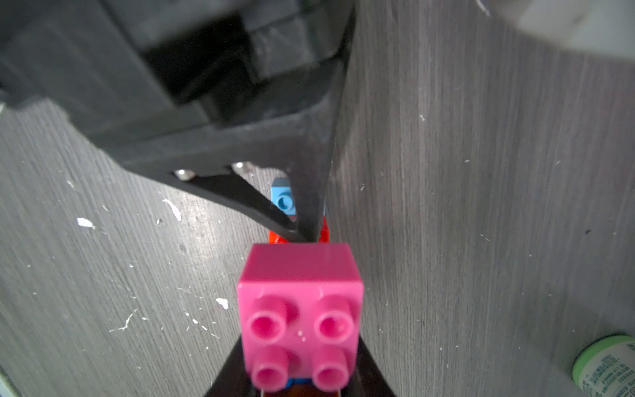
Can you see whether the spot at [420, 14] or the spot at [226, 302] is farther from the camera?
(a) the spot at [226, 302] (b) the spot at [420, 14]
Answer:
(a) the spot at [226, 302]
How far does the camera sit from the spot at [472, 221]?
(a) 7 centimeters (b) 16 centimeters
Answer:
(b) 16 centimeters
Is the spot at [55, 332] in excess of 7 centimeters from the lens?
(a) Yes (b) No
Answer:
(a) Yes
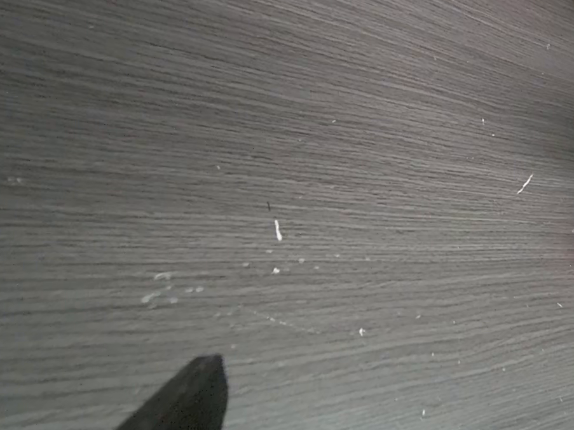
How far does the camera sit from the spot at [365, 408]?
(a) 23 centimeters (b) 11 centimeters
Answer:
(a) 23 centimeters
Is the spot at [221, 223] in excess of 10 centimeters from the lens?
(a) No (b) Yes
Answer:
(b) Yes
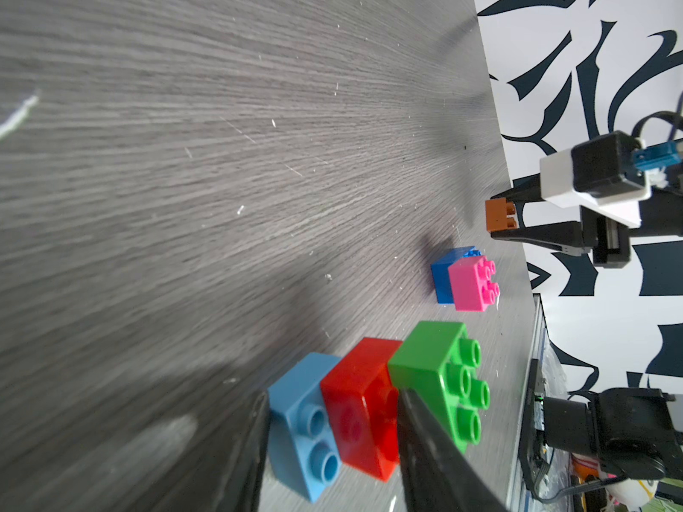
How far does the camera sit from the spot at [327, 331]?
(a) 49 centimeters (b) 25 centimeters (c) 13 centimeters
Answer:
(c) 13 centimeters
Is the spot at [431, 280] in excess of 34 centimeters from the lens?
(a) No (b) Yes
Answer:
(a) No
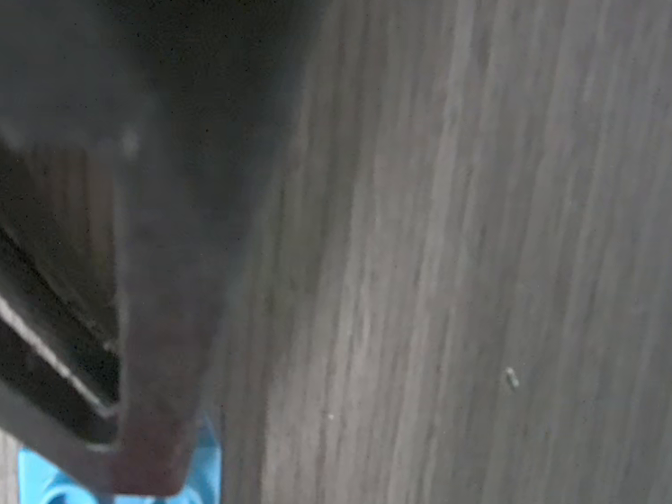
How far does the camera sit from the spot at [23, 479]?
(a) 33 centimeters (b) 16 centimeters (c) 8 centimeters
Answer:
(c) 8 centimeters
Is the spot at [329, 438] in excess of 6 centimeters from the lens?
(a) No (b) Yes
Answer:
(b) Yes
